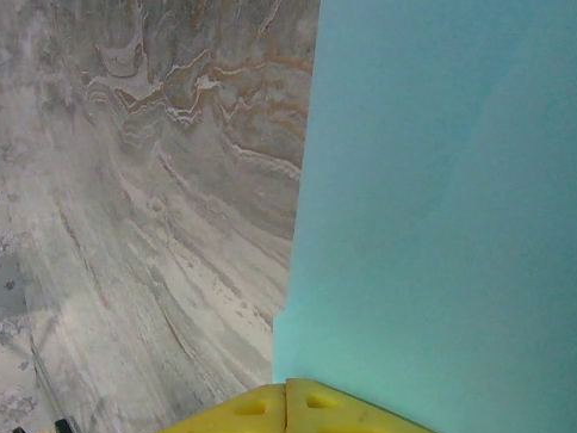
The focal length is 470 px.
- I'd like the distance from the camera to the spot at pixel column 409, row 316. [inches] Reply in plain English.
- The camera is separated from the spot at pixel column 409, row 316 by 2.7 inches.
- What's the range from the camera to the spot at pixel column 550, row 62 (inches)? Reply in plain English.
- The range from the camera to the spot at pixel column 550, row 62 is 1.9 inches.
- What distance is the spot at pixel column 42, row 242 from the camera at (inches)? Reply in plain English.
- The depth of the spot at pixel column 42, row 242 is 15.1 inches.
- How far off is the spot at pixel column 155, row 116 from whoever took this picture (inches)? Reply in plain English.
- The camera is separated from the spot at pixel column 155, row 116 by 5.6 inches.
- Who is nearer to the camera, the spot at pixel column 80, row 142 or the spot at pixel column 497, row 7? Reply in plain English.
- Comparing the spot at pixel column 80, row 142 with the spot at pixel column 497, row 7, the nearer to the camera is the spot at pixel column 497, row 7.
